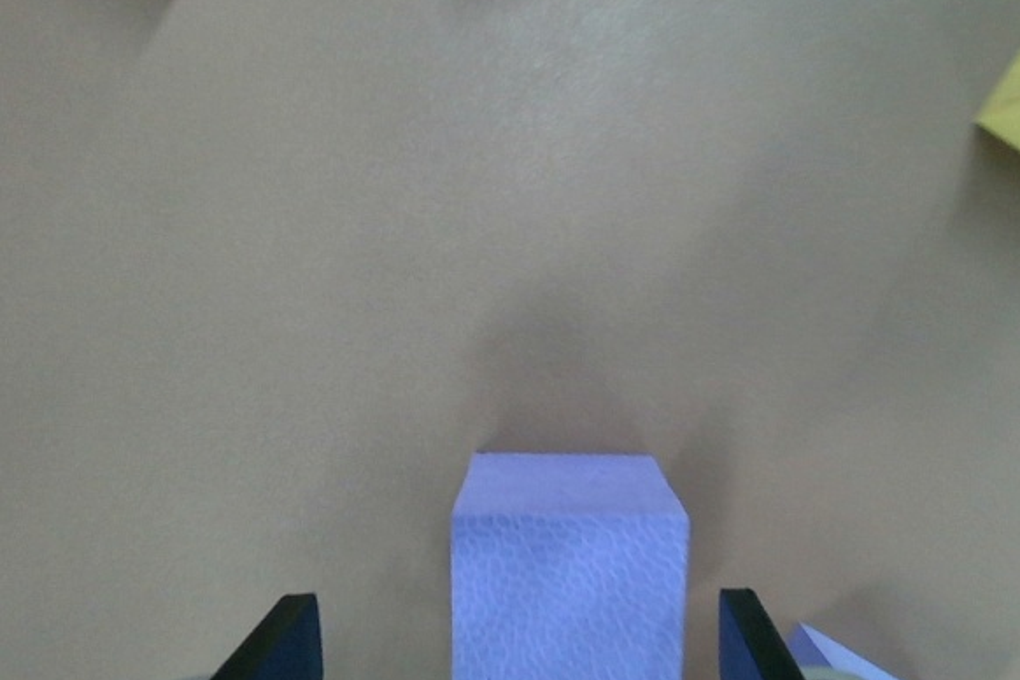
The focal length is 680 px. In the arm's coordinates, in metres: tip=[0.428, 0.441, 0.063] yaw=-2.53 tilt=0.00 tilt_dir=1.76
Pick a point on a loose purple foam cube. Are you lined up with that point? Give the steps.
Loose purple foam cube: pixel (570, 589)
Where the gripper would land: (520, 600)
Offset right in the picture ≈ 0.013 m
Offset up in the picture ≈ 0.002 m
Picture right, in the arm's axes = (cos(yaw), sin(yaw)) = (cos(-2.53), sin(-2.53)) = (-0.819, -0.574)
Picture up, in the arm's axes = (-sin(yaw), cos(yaw)) = (0.574, -0.819)
Move = offset right * picture right + offset up * picture up = 0.013 * (-0.819, -0.574) + 0.002 * (0.574, -0.819) = (-0.009, -0.009) m
Target = tip + move = (0.428, 0.441) + (-0.009, -0.009) = (0.419, 0.432) m
Distance to move = sqrt((-0.009)^2 + (-0.009)^2) = 0.013 m
Lined up (within 0.02 m)? 0.013 < 0.02, so yes
